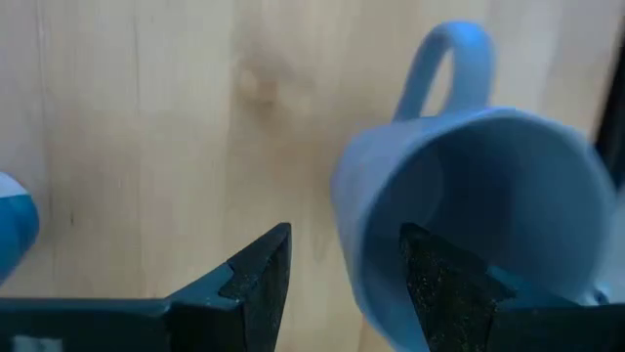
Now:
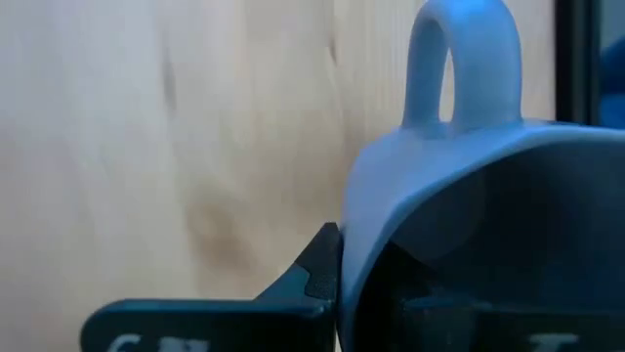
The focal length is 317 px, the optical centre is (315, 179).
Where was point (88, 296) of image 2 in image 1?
[115, 118]
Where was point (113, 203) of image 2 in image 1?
[157, 29]
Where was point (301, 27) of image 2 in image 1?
out of view
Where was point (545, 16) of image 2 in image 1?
out of view
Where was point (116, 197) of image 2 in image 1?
[162, 22]
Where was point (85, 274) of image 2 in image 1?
[116, 95]
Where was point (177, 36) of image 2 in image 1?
out of view
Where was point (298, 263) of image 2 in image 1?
on the gripper
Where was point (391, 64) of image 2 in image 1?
out of view
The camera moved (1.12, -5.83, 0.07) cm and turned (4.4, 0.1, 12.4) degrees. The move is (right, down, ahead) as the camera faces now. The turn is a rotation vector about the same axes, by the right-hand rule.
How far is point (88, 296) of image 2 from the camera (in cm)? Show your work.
In image 1: (115, 118)
Lens distortion: small
With the camera's turn undone = (115, 118) rotated by (-4.4, -0.1, -12.4) degrees = (110, 187)
Disparity in y = 187 - 296 = -109 px
Pixels from centre = 187 - 179 = 8 px
Depth = (focal length * move down - pixels from centre * move ahead) / disparity = (317 * (-5.83) - 8 * 0.07) / (-109) = (-1848.11 - 0.56) / (-109) = -1848.67 / (-109) = 17.0 cm
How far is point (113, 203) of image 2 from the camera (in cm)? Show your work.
In image 1: (157, 29)
Lens distortion: small
With the camera's turn undone = (157, 29) rotated by (-4.4, -0.1, -12.4) degrees = (136, 93)
Disparity in y = 93 - 203 = -110 px
Pixels from centre = 93 - 179 = -86 px
Depth = (focal length * move down - pixels from centre * move ahead) / disparity = (317 * (-5.83) - (-86) * 0.07) / (-110) = (-1848.11 - (-6.02)) / (-110) = -1842.09 / (-110) = 16.7 cm
